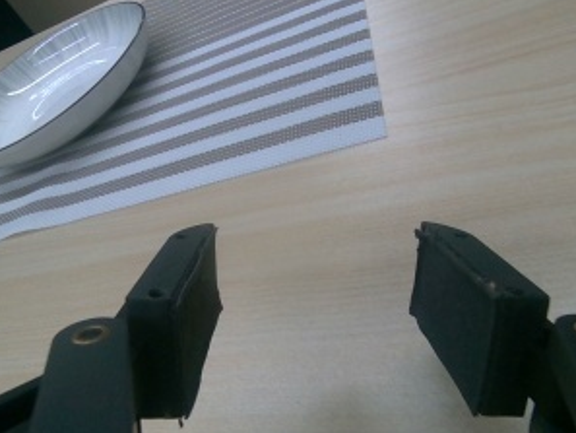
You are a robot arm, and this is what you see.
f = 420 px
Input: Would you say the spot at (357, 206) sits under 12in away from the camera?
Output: yes
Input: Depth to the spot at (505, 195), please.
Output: 14.9cm
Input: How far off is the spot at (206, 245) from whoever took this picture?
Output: 9.1cm
